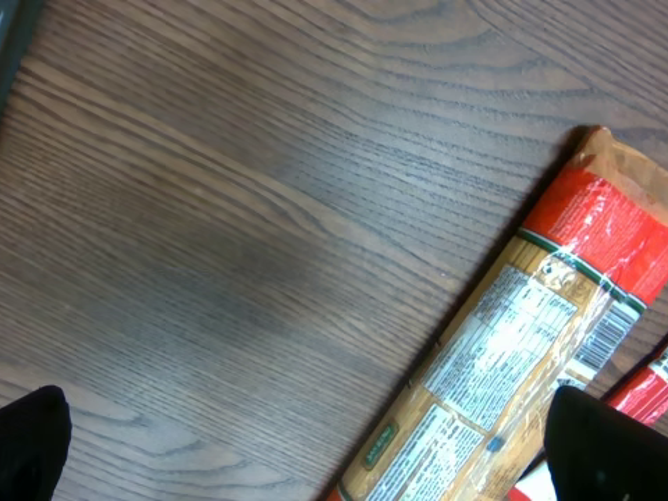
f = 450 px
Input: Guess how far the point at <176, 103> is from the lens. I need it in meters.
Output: 0.232 meters.
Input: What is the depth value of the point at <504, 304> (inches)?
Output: 9.5 inches.
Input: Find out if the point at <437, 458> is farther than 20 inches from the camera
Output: No.
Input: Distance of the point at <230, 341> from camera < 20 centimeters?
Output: No.
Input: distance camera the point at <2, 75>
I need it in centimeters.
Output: 20.4 centimeters.
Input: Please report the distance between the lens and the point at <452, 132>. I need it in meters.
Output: 0.250 meters.
